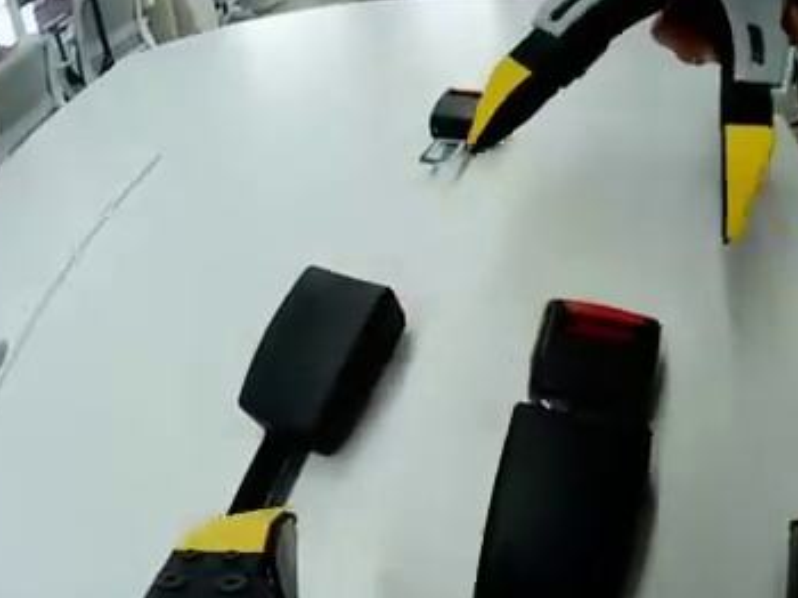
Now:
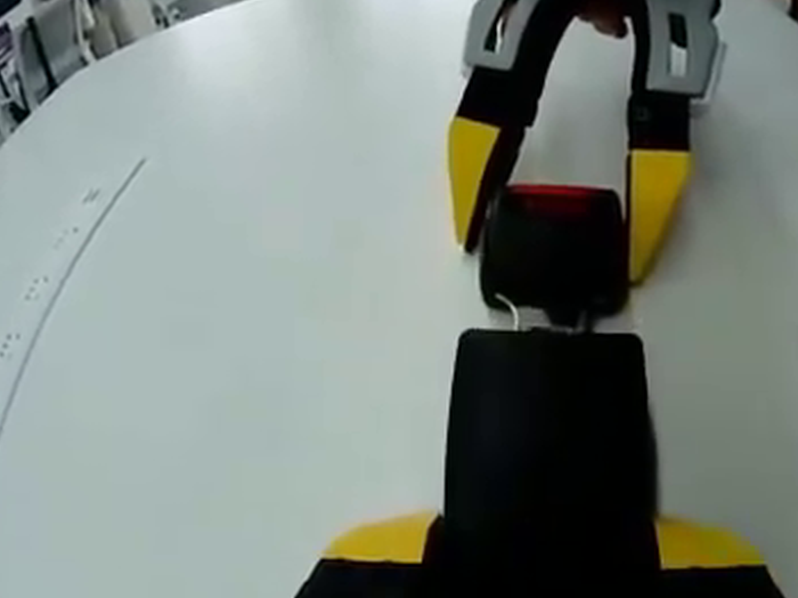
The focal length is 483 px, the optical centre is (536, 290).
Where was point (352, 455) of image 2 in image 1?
[235, 344]
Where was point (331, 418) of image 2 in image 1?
[232, 323]
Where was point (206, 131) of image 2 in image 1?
[216, 132]
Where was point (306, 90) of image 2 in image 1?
[291, 108]
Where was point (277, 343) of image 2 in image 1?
[218, 278]
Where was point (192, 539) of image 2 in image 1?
[139, 383]
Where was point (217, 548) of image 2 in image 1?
[151, 389]
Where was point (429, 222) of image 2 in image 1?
[329, 214]
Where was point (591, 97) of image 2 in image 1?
hidden
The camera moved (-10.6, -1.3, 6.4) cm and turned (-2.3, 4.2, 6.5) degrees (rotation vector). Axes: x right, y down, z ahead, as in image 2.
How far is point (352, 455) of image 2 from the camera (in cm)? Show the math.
Match in image 1: (235, 344)
Lens distortion: too large to triangulate
Depth by eye ~ 13.3 cm
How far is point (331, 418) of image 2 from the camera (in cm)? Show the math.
Match in image 1: (232, 323)
Lens distortion: too large to triangulate
Depth by eye ~ 14.0 cm
